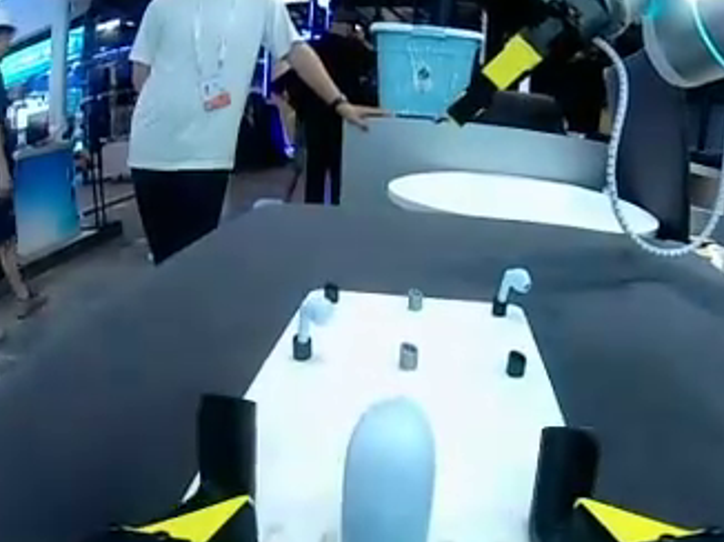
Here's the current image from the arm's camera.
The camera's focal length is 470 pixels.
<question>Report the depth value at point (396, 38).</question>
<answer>The camera is 137.3 centimeters from point (396, 38).</answer>
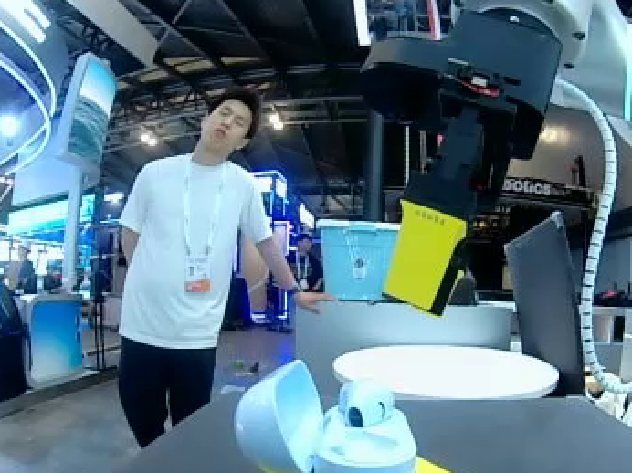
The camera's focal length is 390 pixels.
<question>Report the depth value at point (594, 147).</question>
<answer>The camera is 465.2 centimeters from point (594, 147).</answer>
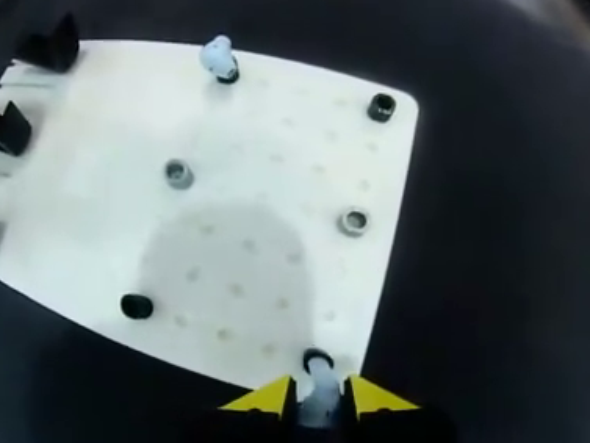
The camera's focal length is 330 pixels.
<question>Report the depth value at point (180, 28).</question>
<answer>The camera is 17.5 centimeters from point (180, 28).</answer>
